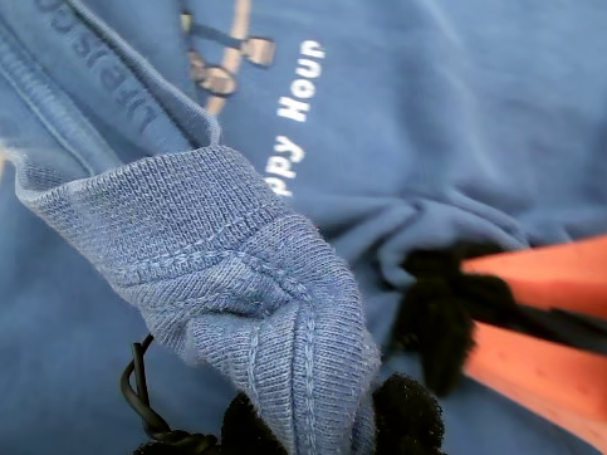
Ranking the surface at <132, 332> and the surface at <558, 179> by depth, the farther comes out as the surface at <558, 179>.
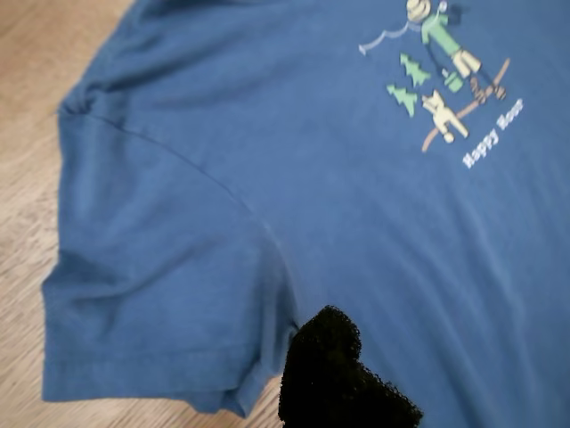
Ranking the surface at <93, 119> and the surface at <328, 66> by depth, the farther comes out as the surface at <328, 66>.
